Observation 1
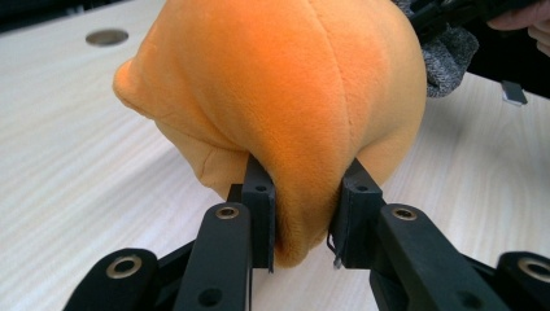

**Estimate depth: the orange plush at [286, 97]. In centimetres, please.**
7.2 centimetres

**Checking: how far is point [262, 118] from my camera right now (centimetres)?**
7.4 centimetres

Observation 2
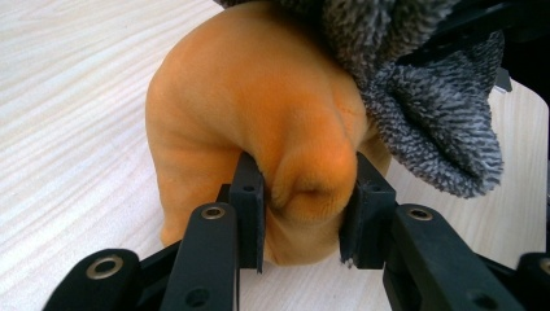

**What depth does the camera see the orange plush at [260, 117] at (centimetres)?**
7.7 centimetres

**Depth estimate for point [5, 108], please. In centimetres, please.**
17.9 centimetres

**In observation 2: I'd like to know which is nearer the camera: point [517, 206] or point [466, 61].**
point [466, 61]

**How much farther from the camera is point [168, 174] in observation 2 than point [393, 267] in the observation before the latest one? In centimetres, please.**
4.4 centimetres

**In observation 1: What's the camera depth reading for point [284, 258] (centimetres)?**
9.2 centimetres

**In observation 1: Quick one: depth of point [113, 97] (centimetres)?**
27.2 centimetres

